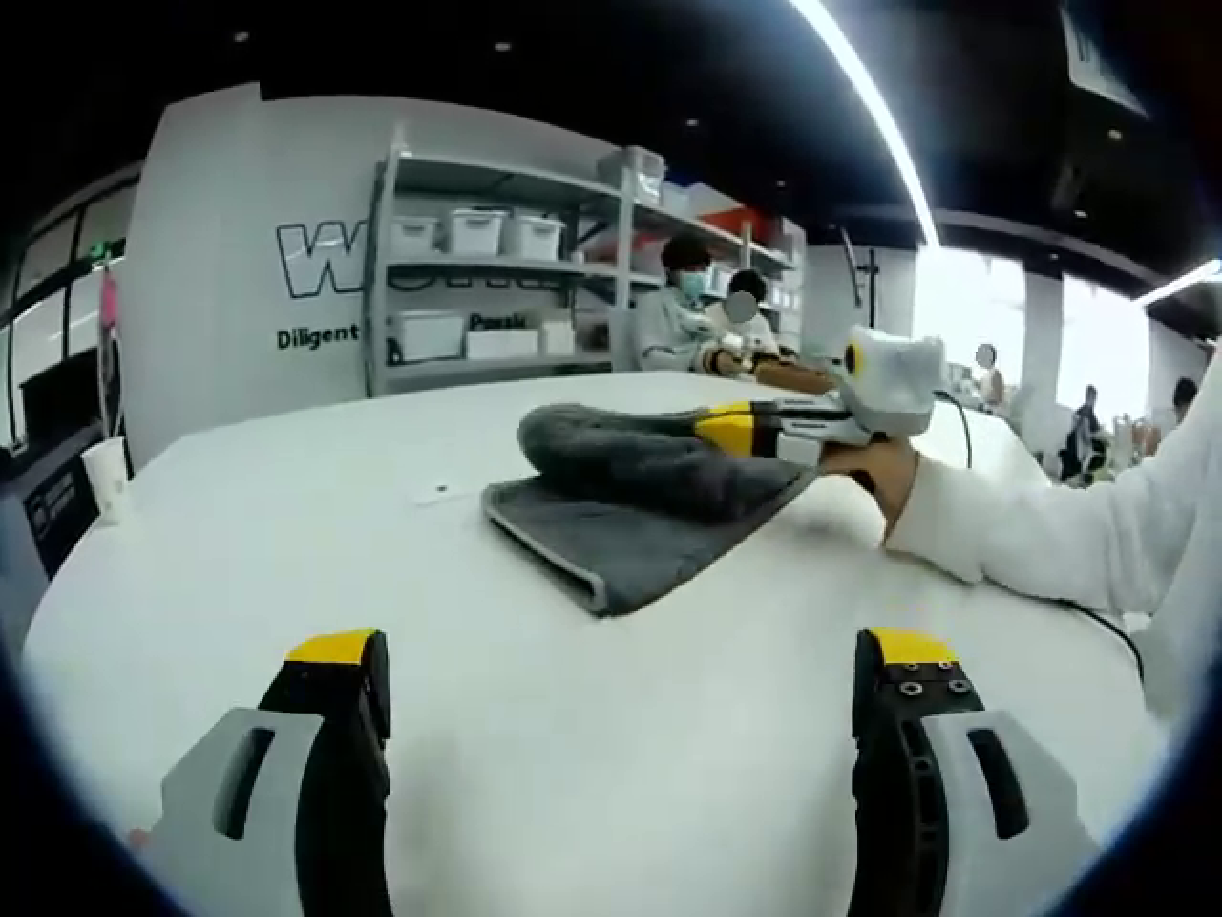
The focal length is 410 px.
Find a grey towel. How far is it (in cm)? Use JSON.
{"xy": [634, 505], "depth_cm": 30.6}
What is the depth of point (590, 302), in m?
3.050
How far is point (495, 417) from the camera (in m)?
0.614
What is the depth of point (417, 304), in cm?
221.5
